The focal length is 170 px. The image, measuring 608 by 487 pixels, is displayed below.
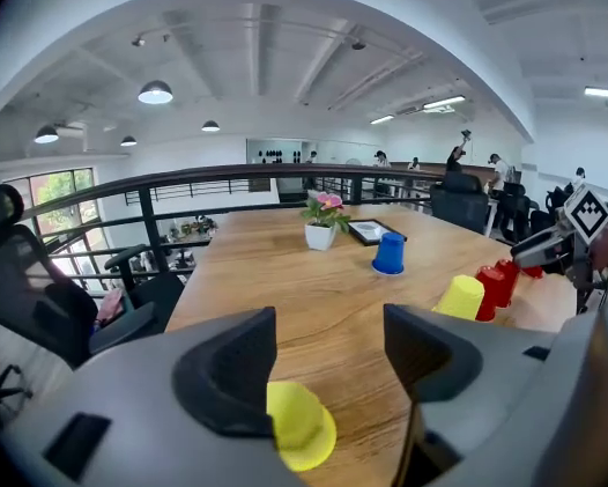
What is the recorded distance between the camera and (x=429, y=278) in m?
0.314

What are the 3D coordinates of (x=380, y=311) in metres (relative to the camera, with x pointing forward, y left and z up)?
(0.254, -0.119, -0.111)

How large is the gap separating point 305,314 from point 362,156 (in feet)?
20.903

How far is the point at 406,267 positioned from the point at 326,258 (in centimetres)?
18.9

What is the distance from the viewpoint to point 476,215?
0.939 m

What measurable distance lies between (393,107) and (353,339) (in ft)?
19.512

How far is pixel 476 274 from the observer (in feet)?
0.657

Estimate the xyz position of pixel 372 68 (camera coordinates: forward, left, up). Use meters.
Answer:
(2.508, -1.395, 3.800)

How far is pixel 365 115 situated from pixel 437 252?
653.9cm

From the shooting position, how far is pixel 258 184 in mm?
5347

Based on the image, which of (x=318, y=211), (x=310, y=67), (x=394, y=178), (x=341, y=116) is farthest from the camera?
(x=341, y=116)

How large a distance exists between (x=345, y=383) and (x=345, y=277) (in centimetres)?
20.5

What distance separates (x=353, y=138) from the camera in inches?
206.23

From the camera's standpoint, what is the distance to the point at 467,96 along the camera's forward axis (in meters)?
2.065

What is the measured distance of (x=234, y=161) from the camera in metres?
5.237

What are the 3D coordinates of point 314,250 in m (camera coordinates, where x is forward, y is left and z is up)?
(0.454, -0.028, -0.018)

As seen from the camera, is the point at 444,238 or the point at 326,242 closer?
the point at 326,242

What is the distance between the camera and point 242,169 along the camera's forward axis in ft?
2.735

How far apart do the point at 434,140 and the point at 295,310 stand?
572.4 centimetres

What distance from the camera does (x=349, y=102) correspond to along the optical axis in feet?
13.570

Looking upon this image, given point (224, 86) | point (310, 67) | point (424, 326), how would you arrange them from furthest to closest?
point (224, 86)
point (310, 67)
point (424, 326)

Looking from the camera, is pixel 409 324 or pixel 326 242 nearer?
pixel 409 324

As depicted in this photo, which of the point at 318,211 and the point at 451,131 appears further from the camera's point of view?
the point at 451,131
